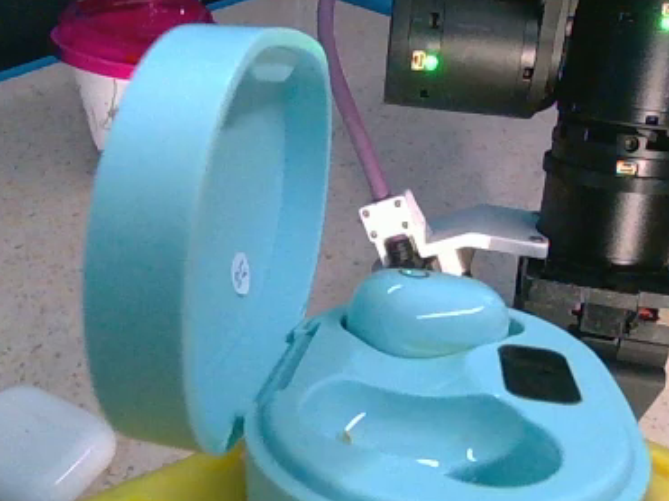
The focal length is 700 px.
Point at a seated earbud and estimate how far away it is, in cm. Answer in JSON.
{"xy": [424, 312], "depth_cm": 8.0}
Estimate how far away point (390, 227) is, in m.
0.285
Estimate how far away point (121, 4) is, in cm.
41.3
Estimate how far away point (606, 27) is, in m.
0.249
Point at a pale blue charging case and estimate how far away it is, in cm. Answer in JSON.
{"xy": [437, 474], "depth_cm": 5.6}
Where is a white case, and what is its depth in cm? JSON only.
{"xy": [31, 447], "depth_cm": 27.5}
